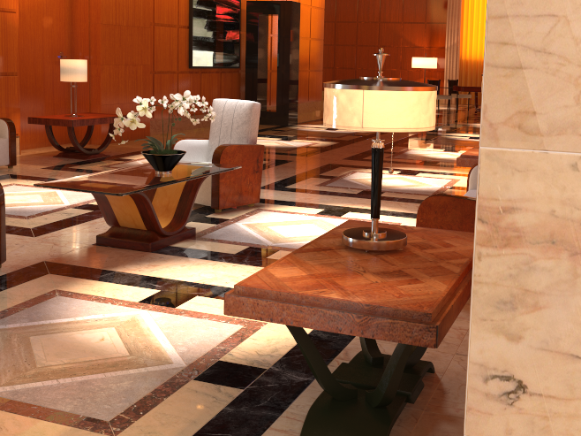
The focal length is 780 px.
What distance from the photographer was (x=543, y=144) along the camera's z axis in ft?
4.85

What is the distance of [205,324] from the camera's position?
4082 millimetres

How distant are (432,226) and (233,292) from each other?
2232mm

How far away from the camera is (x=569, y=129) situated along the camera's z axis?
1.45 m

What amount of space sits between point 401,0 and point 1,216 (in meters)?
22.8

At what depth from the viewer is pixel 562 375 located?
60.8 inches

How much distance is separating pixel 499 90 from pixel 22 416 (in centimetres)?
231

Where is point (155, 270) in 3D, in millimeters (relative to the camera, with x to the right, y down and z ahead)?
(-858, 329, 5058)

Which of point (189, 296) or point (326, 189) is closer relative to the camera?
point (189, 296)

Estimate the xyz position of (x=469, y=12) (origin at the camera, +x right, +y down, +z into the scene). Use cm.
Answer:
(585, -669, 2502)

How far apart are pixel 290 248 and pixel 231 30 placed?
34.5 feet

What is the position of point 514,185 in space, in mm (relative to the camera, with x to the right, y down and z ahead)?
(436, -63, 1512)

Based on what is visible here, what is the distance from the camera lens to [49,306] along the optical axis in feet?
14.1

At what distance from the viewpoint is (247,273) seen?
502 centimetres

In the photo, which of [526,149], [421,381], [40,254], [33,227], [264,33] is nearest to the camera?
[526,149]

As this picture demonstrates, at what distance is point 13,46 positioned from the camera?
32.8ft

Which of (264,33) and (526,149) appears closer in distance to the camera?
(526,149)

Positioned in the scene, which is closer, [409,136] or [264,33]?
[409,136]

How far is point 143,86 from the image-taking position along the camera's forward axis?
12.6 meters

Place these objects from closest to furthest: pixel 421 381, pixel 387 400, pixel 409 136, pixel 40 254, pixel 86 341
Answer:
pixel 387 400, pixel 421 381, pixel 86 341, pixel 40 254, pixel 409 136

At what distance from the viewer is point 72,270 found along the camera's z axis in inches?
198

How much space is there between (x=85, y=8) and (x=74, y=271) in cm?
742

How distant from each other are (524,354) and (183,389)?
78.9 inches
